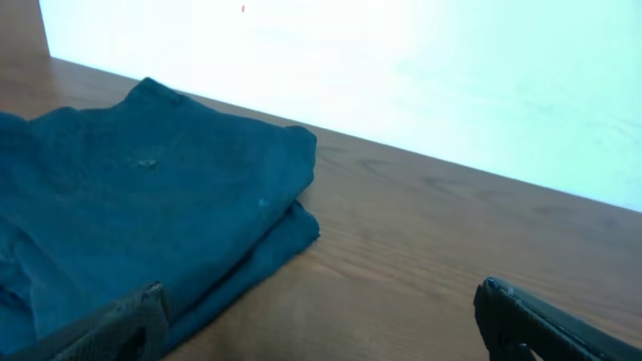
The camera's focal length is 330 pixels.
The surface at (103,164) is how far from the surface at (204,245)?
Measured point to point, the surface at (204,245) and the surface at (103,164) are 129 millimeters apart.
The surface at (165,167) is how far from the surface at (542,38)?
Measured point to point, the surface at (542,38) and the surface at (165,167) are 554 millimeters apart.
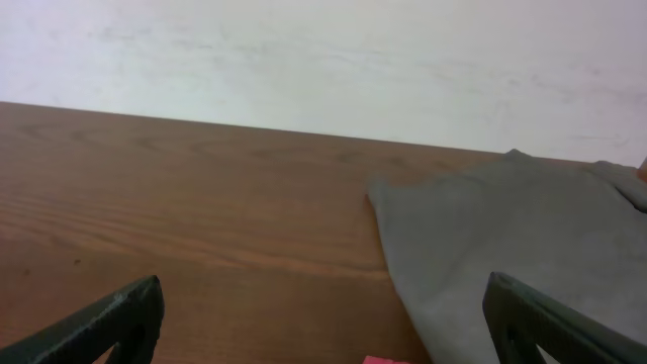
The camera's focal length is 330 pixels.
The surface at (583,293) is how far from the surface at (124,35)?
Measured point to point, the surface at (124,35) and the surface at (583,293) are 704 millimeters apart.
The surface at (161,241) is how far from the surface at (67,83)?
Measured point to point, the surface at (67,83) and the surface at (161,241) are 455 millimeters apart.
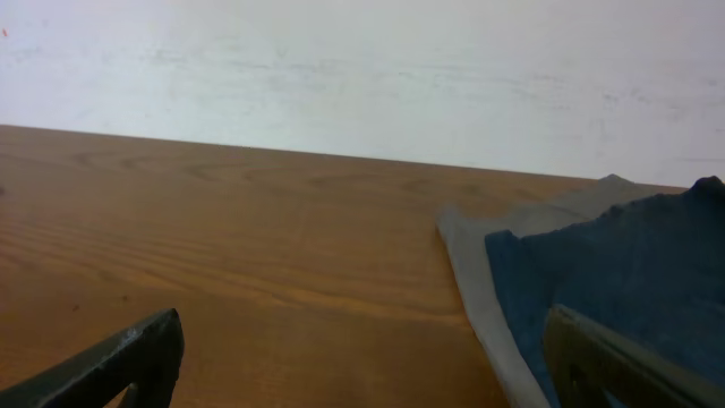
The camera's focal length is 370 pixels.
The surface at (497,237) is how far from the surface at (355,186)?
Measured point to point, the surface at (355,186) and the surface at (497,237) are 209 millimeters apart.
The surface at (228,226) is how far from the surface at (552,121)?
Measured point to point, the surface at (552,121) and the surface at (228,226) are 466 millimeters apart.
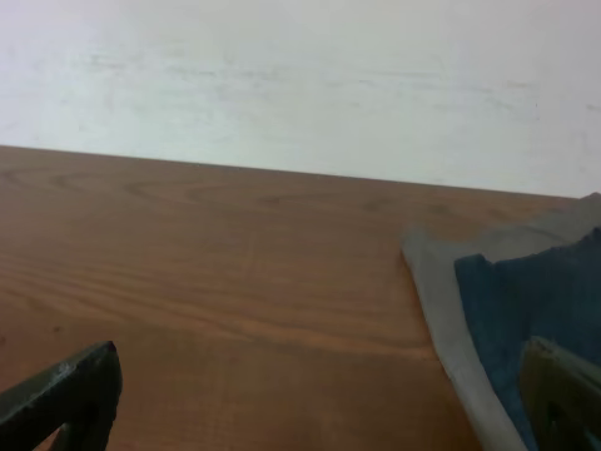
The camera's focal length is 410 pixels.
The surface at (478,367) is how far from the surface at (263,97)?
Measured point to point, the surface at (263,97) and the surface at (478,367) are 430 millimeters apart.
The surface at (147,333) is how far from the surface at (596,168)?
Measured point to point, the surface at (596,168) and the surface at (147,333) are 572 millimeters apart.
